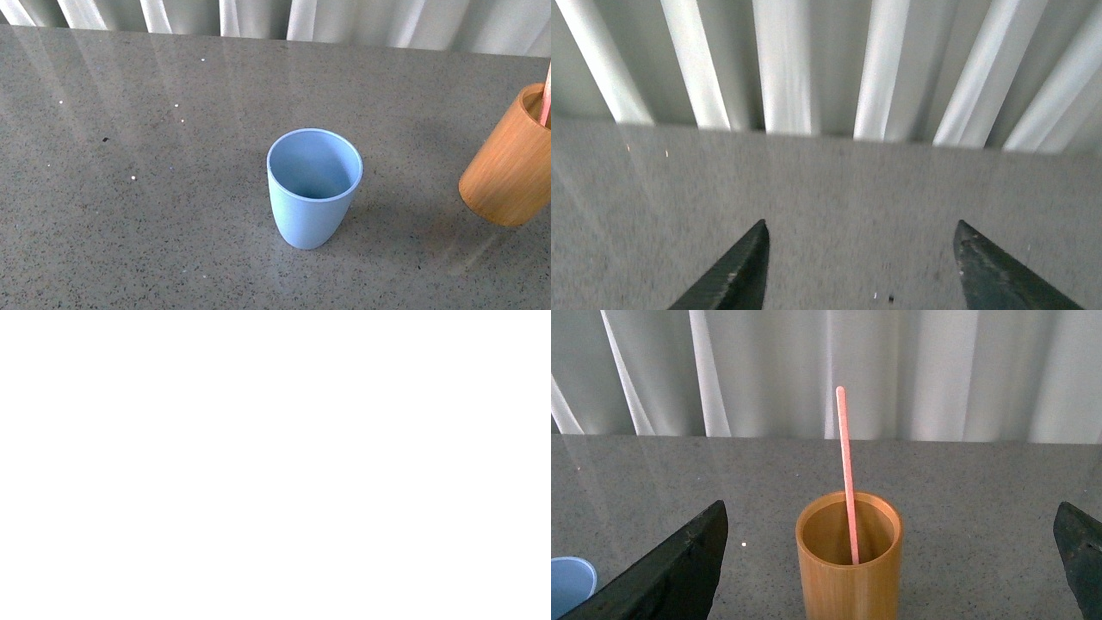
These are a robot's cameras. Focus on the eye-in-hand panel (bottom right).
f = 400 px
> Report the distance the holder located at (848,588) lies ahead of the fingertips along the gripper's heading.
11.0 cm
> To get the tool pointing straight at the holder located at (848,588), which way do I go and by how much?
1.0 cm left, 17.4 cm down
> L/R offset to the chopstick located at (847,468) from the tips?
1.1 cm left
